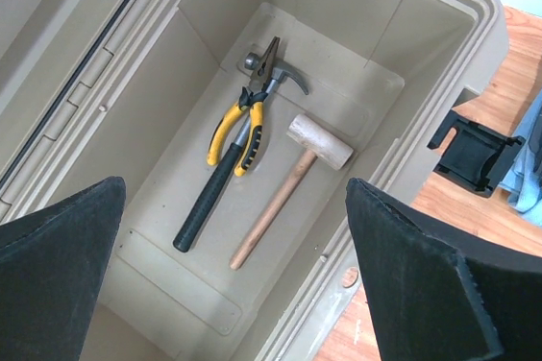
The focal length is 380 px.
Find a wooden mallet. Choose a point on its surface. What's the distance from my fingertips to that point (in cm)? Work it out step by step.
Where the fingertips would meet: at (233, 188), depth ≈ 14.9 cm
Wooden mallet: at (322, 145), depth ≈ 40.5 cm
Ahead = object depth - fingertip depth = 40.5 - 14.9 = 25.6 cm
Right of the fingertips ≈ 8.5 cm
Down from the fingertips ≈ -1.2 cm
Total distance = √(ahead² + right² + down²) = √(25.6² + 8.5² + (-1.2)²) = 27.0 cm
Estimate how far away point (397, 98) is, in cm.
41.4
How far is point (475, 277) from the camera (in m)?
0.065
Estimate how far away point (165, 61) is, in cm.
33.1
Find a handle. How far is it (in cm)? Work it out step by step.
Position in the image: (221, 174)
Edge pixels: (179, 249), (237, 145)
Apparent size = √((237 - 179)² + (249 - 145)²) = 119 px
Real size ≈ 13.2 cm
Distance from the camera = focal length × real size / apparent size = 380 × 13.2 / 119 = 42.2 cm
